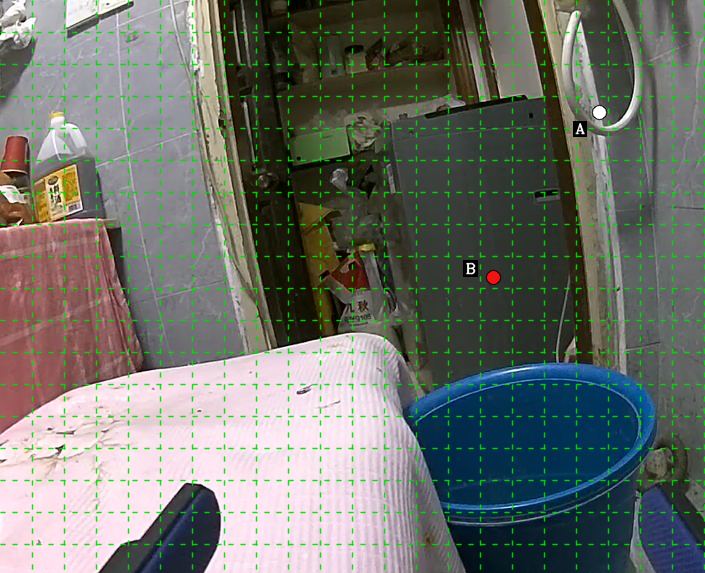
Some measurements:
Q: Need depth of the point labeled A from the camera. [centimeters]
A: 82.8
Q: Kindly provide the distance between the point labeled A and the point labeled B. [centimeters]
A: 55.9
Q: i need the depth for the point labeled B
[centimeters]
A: 127.1
